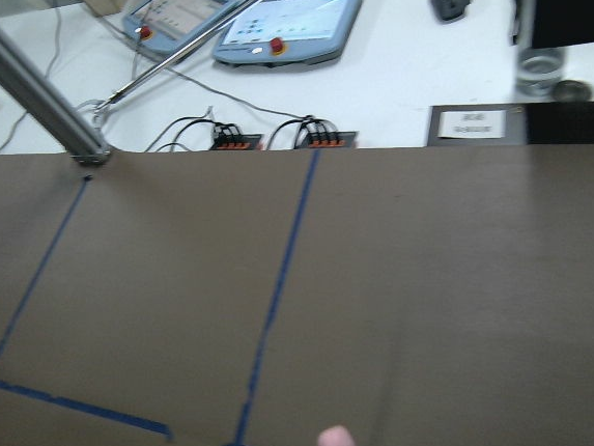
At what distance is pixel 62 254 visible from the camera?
2.401ft

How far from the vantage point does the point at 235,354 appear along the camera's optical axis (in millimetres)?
551

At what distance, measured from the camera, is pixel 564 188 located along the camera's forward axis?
541 millimetres

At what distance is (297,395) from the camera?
0.504 meters

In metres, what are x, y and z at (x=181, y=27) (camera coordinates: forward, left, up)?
(1.149, 0.276, 0.469)

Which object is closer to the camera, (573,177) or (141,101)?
(573,177)

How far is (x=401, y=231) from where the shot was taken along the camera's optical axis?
0.573 meters

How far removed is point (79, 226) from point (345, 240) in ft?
1.435

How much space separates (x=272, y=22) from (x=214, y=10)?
7.98 inches

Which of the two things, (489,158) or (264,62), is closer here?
(489,158)

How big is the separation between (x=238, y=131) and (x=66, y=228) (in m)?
0.327

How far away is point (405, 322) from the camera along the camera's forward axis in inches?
20.14

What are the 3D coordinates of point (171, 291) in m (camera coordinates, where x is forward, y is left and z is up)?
(0.628, 0.166, -0.091)

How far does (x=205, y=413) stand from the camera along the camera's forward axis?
0.523m

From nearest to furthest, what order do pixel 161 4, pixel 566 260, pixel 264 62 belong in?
pixel 566 260
pixel 264 62
pixel 161 4

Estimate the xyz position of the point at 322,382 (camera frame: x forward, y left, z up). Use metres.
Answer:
(0.503, -0.027, -0.168)

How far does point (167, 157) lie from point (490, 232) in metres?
0.506

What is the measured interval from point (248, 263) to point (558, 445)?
377 millimetres

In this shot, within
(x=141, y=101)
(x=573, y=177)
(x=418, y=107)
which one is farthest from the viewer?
(x=141, y=101)

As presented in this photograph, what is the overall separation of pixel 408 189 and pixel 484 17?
45.4cm

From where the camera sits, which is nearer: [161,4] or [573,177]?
[573,177]

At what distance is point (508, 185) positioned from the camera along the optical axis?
56.4cm

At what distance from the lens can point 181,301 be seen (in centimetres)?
61.6
